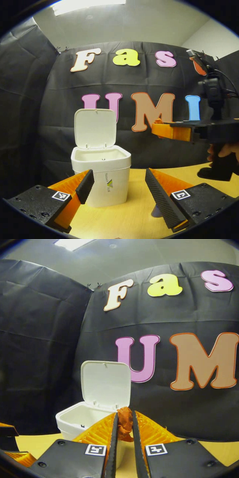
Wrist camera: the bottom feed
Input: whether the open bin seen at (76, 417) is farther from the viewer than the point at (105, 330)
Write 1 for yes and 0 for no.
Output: 0
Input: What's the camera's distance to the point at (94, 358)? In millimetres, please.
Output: 874 millimetres.
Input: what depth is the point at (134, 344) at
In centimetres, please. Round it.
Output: 69 centimetres.
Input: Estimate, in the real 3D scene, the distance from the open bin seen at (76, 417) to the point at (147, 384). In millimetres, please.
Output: 406 millimetres.
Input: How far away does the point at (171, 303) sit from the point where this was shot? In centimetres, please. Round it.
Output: 58 centimetres.
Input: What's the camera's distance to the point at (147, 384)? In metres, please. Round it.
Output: 0.62 metres.
